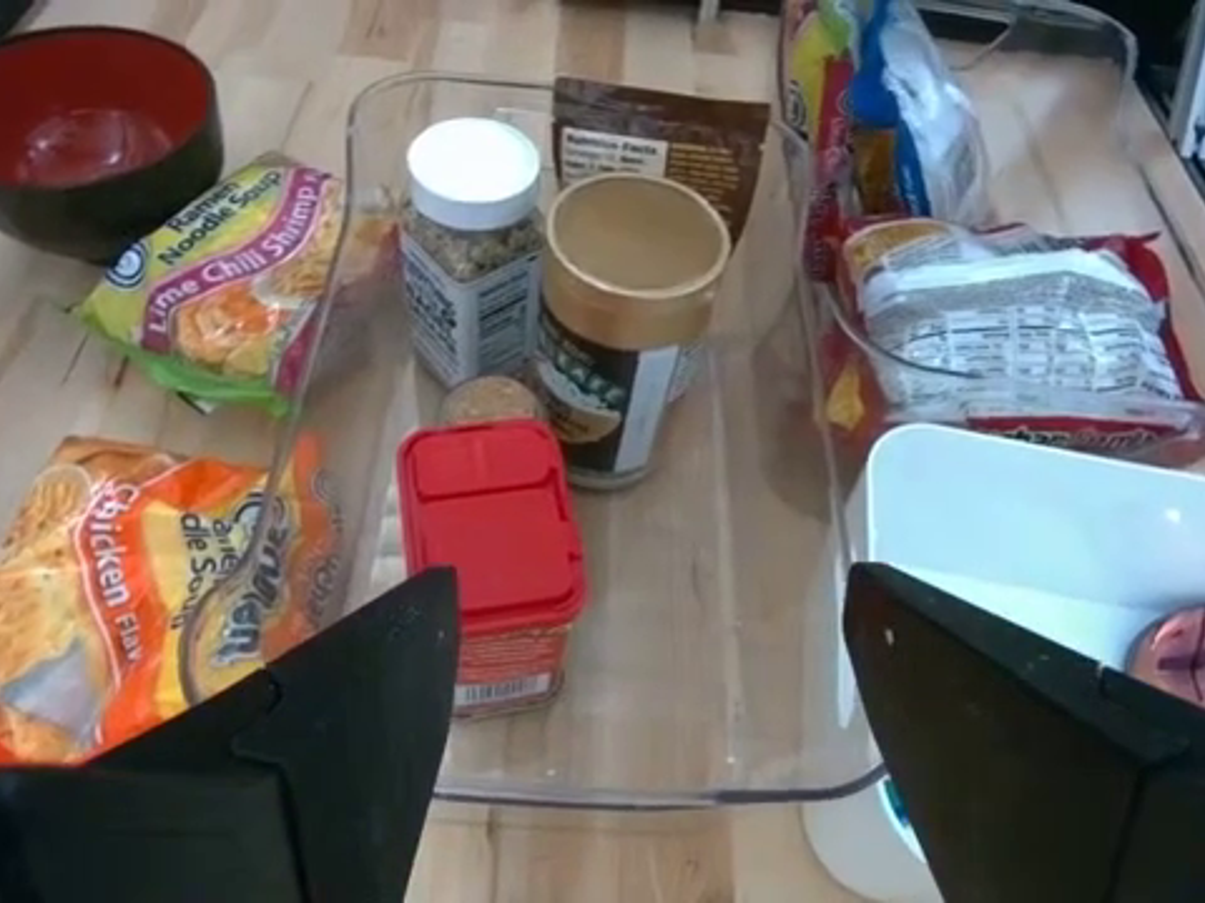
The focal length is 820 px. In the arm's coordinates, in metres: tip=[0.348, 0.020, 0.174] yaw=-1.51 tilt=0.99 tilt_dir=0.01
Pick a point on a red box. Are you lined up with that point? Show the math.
Red box: pixel (493, 558)
Going straight down, the gripper lands at: (584, 869)
Error right in the image ≈ -0.031 m
Error up in the image ≈ 0.062 m
Image right, in the arm's axes = (cos(yaw), sin(yaw)) = (cos(-1.51), sin(-1.51)) = (0.061, -0.998)
Image up, in the arm's axes = (-sin(yaw), cos(yaw)) = (0.998, 0.061)
Move = error right * image right + error up * image up = -0.031 * (0.061, -0.998) + 0.062 * (0.998, 0.061) = (0.060, 0.035) m
Goal = tip + move = (0.348, 0.020) + (0.060, 0.035) = (0.408, 0.055) m
Distance to move = sqrt(0.060^2 + 0.035^2) = 0.069 m
Lined up (within 0.02 m)? 0.069 >= 0.02, so no
